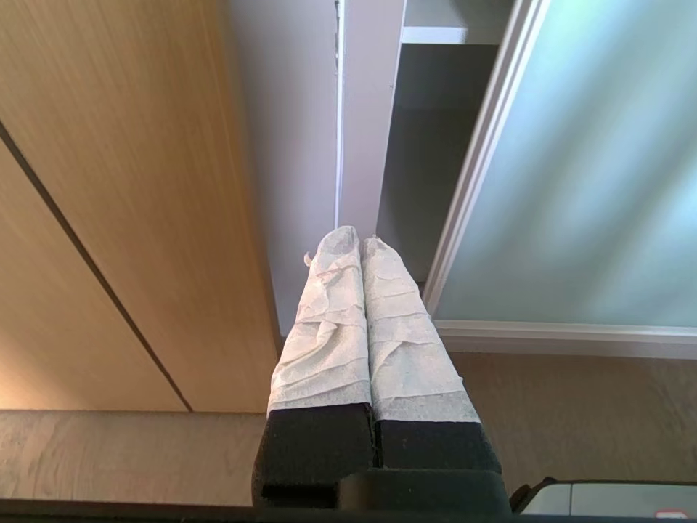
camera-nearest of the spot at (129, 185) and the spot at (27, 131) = the spot at (27, 131)
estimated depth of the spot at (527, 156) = 527 millimetres
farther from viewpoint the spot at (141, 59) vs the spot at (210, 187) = the spot at (210, 187)
